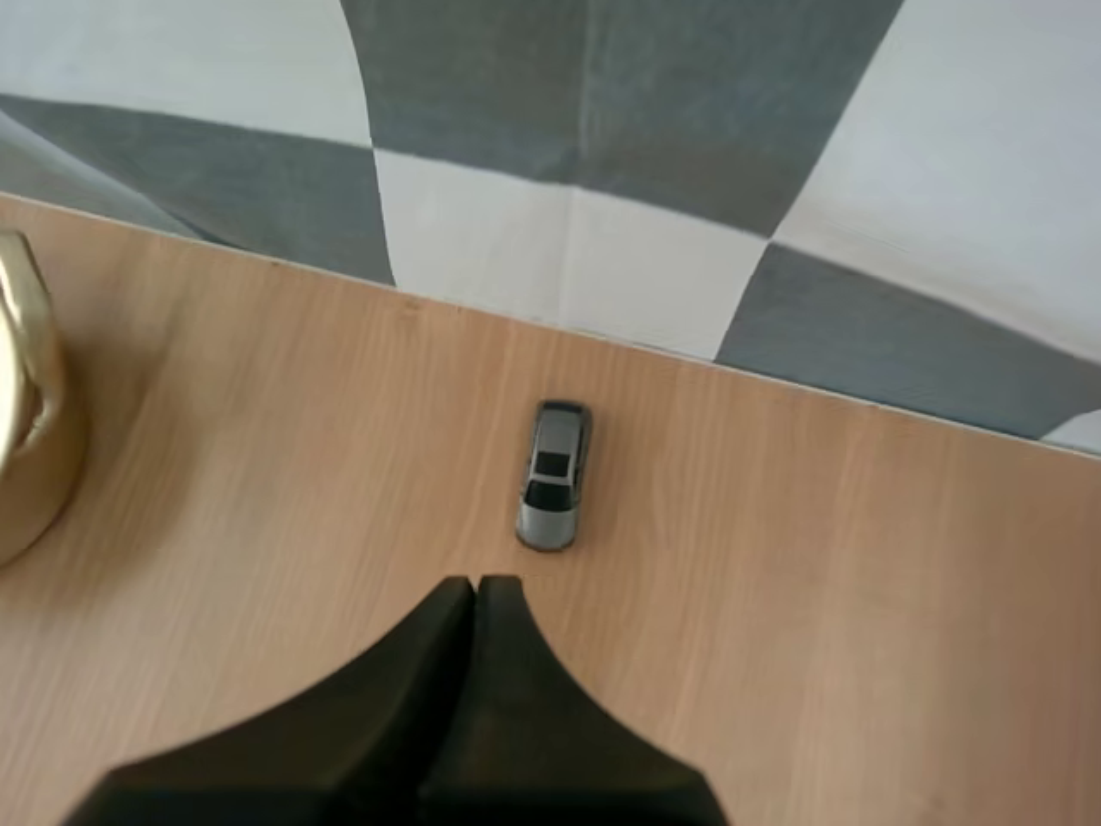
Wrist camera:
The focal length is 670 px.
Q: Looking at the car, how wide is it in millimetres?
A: About 24 millimetres.
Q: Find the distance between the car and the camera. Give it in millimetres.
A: About 287 millimetres.
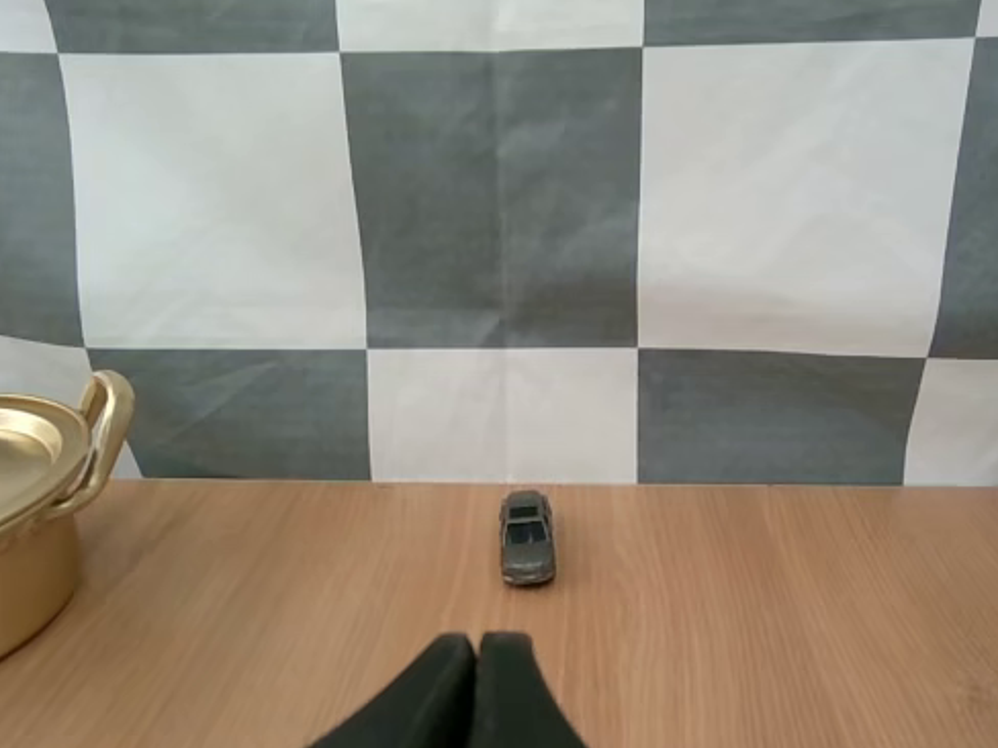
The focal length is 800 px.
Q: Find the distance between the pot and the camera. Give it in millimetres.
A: About 358 millimetres.
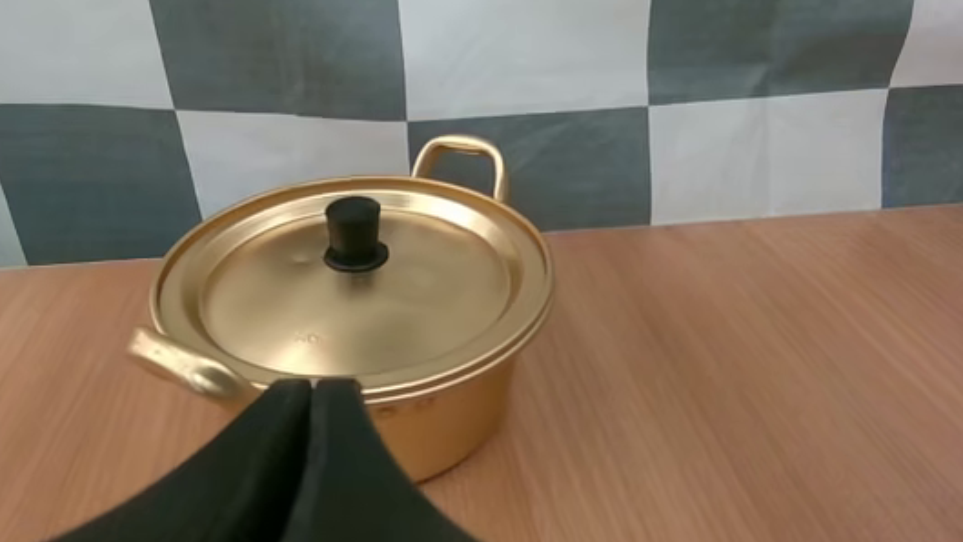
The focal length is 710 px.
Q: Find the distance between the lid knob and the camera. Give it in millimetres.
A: About 303 millimetres.
